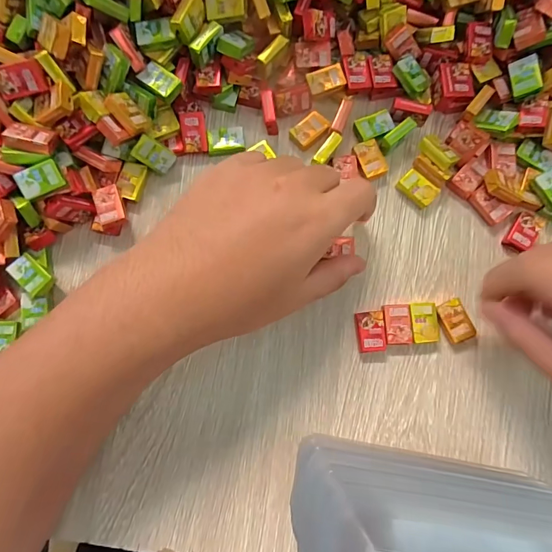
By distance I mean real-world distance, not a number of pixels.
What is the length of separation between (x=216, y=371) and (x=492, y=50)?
29.0 cm

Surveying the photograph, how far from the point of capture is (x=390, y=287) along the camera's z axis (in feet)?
0.85

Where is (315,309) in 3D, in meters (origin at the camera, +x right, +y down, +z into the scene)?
(0.026, 0.022, 0.256)

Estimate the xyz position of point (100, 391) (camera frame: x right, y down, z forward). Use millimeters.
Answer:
(-79, 52, 174)

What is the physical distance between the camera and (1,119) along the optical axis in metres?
0.23

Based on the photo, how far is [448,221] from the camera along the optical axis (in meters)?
0.27

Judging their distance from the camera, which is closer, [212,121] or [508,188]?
[508,188]

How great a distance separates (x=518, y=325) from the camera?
20.7 centimetres

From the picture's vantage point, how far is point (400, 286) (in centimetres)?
25.9

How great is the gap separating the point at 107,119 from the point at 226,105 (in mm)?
82

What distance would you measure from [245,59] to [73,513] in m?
0.31

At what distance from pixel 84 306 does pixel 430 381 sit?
0.21 metres

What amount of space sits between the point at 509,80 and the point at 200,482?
13.15 inches

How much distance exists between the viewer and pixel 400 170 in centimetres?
27.4

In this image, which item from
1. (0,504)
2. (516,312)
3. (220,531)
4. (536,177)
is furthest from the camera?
(536,177)

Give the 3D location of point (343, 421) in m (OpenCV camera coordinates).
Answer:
(0.043, 0.092, 0.245)

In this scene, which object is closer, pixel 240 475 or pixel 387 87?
pixel 240 475

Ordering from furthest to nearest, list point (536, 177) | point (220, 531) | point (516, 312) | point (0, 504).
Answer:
point (536, 177), point (220, 531), point (516, 312), point (0, 504)

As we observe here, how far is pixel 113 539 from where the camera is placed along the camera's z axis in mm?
233

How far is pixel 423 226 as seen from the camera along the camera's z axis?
26.7 cm

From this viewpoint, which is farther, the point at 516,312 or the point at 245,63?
the point at 245,63

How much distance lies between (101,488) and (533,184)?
1.126ft

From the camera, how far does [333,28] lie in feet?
0.88
